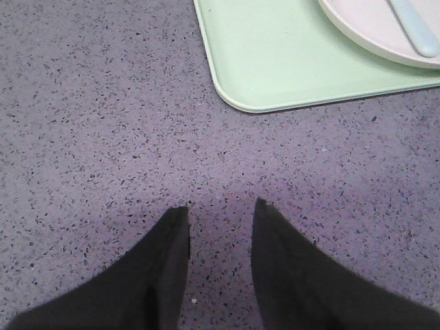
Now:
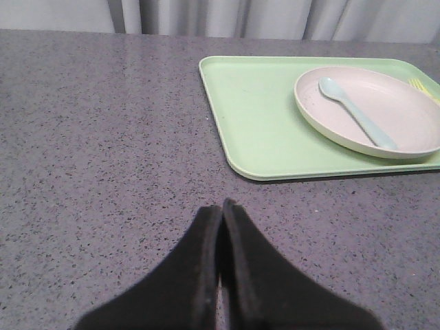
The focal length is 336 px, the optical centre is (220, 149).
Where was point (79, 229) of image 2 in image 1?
[32, 195]
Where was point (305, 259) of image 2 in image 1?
[305, 217]
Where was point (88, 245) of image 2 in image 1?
[45, 215]
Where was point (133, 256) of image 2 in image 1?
[99, 226]
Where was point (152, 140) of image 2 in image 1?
[115, 54]
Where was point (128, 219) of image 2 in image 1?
[91, 177]
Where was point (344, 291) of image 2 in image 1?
[347, 256]
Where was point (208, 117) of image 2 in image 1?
[189, 11]
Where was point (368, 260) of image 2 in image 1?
[380, 213]
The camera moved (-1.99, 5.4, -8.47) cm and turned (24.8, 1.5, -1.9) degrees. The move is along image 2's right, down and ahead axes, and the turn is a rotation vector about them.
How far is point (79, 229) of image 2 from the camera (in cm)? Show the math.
Match in image 1: (32, 195)
Lens distortion: small
Corrected for the turn = (32, 195) rotated by (-24.8, -1.5, 1.9) degrees = (-18, 358)
Shift in y = 358 - 229 = 129 px
Pixels from centre = 358 - 149 = 209 px
Depth = (focal length · move down - pixels from centre · move ahead) / shift = (336 · 5.4 - 209 · (-8.47)) / 129 = (1814.4 - (-1770.23)) / 129 = 3584.63 / 129 = 27.8 cm
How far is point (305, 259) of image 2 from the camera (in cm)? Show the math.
Match in image 1: (305, 217)
Lens distortion: small
Corrected for the turn = (305, 217) rotated by (-24.8, -1.5, 1.9) degrees = (307, 398)
Shift in y = 398 - 259 = 139 px
Pixels from centre = 398 - 149 = 249 px
Depth = (focal length · move down - pixels from centre · move ahead) / shift = (336 · 5.4 - 249 · (-8.47)) / 139 = (1814.4 - (-2109.03)) / 139 = 3923.43 / 139 = 28.2 cm
